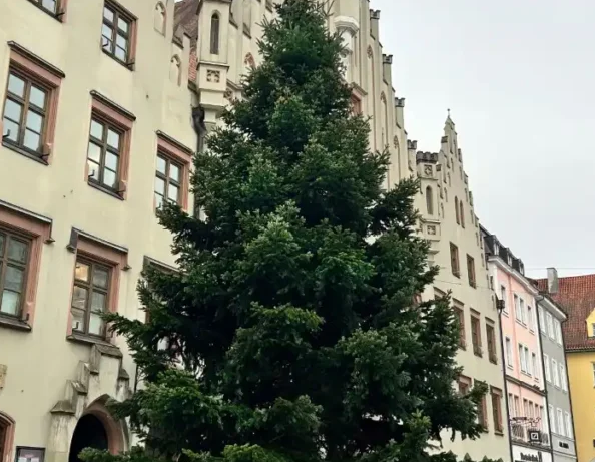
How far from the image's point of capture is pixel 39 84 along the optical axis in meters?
17.0

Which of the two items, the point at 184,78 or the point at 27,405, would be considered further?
the point at 184,78

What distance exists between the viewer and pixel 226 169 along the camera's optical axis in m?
12.4

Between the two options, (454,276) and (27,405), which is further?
(454,276)

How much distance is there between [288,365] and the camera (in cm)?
1084

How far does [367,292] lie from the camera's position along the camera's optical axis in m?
11.5

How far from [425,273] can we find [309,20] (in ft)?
16.4

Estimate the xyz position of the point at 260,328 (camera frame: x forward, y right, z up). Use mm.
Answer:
(10310, -465, -1220)

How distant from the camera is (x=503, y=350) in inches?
1646

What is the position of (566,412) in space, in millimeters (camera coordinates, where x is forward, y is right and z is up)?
(52177, 16772, -11281)

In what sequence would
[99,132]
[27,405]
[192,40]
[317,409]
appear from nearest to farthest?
[317,409]
[27,405]
[99,132]
[192,40]

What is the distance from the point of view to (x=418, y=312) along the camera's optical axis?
37.2 ft

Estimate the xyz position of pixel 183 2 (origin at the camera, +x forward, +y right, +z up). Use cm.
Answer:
(2884, -411, 825)

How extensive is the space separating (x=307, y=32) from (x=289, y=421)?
6954 millimetres

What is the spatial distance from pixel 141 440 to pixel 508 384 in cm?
3342

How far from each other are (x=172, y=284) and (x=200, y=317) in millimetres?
660

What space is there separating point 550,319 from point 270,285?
44694mm

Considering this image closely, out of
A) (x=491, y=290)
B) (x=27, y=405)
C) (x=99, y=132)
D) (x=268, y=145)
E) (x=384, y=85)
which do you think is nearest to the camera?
(x=268, y=145)

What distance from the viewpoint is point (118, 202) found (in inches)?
737

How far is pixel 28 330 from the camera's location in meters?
15.9

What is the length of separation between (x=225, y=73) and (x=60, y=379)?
958 centimetres

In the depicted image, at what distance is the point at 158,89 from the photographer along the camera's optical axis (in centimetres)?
2048

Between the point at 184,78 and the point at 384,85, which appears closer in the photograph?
the point at 184,78
